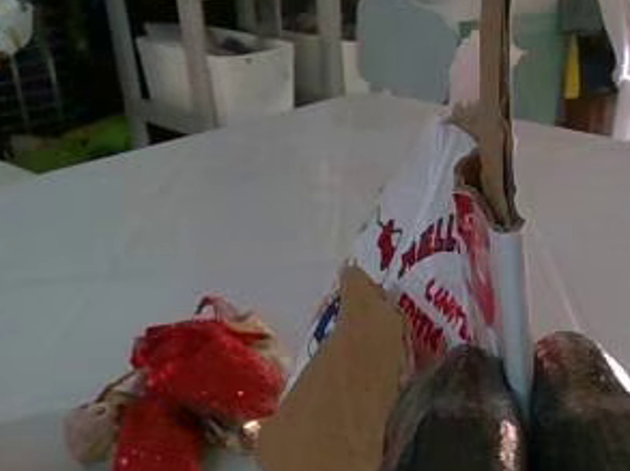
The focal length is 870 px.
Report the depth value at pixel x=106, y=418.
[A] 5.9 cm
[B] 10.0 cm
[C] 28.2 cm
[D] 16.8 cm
[C] 28.2 cm
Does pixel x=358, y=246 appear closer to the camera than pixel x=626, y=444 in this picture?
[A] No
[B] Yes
[A] No
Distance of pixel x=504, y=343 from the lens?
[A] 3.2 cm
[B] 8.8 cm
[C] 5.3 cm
[B] 8.8 cm
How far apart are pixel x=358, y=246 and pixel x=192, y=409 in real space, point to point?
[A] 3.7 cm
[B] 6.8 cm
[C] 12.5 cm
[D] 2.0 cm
[C] 12.5 cm
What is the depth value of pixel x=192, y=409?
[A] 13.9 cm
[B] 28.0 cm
[B] 28.0 cm
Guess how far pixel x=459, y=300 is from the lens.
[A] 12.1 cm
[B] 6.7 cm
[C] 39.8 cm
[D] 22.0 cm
[A] 12.1 cm
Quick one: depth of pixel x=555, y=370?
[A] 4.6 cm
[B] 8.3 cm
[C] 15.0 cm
[B] 8.3 cm
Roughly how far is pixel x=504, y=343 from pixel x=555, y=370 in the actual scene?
0.7 cm
